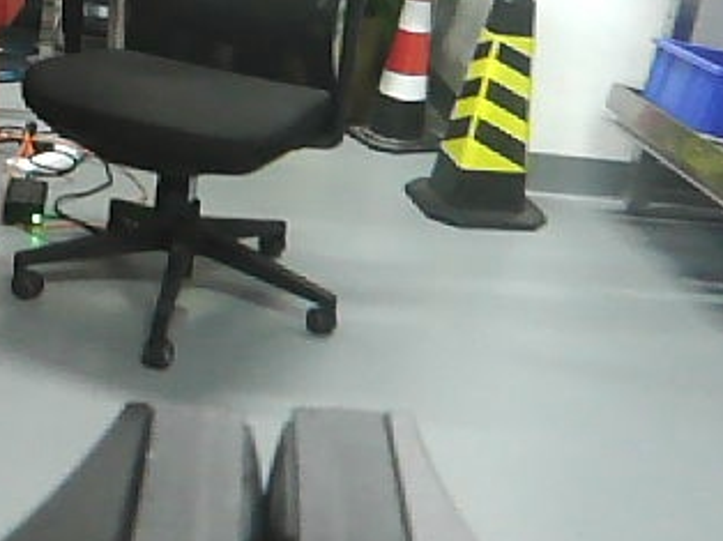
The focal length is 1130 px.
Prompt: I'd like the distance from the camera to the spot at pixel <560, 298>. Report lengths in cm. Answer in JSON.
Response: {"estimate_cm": 252.6}

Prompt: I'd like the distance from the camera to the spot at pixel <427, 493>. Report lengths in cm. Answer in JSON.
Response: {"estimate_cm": 10.9}

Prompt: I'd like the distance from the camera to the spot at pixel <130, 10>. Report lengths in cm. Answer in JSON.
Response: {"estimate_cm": 221.9}

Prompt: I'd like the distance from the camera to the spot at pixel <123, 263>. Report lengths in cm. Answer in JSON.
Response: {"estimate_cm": 235.3}

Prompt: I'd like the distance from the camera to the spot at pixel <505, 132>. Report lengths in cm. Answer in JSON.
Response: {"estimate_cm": 288.1}

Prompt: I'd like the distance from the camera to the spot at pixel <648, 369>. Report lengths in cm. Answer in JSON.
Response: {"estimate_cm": 226.9}

